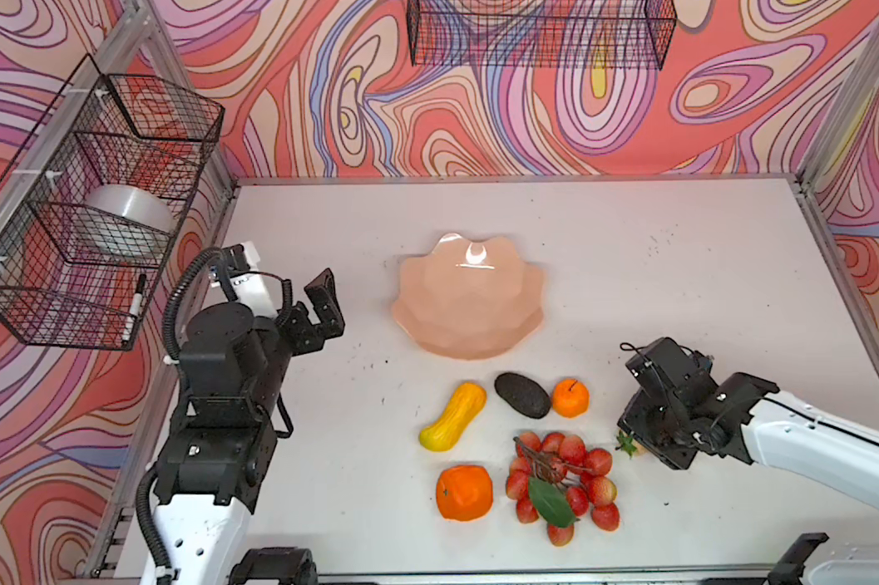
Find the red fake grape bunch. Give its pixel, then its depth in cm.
(556, 479), 82.2 cm
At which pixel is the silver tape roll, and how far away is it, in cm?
(135, 200), 76.1 cm
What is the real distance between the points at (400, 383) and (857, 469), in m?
0.63
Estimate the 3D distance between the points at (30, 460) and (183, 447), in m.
0.38
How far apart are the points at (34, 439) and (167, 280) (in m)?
0.25
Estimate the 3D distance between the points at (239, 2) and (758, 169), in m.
1.05
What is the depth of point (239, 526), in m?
0.50
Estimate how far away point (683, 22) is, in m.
1.04
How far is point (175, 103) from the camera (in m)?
0.86
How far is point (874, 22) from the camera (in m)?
1.03
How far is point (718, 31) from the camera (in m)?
1.04
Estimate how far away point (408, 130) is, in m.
1.19
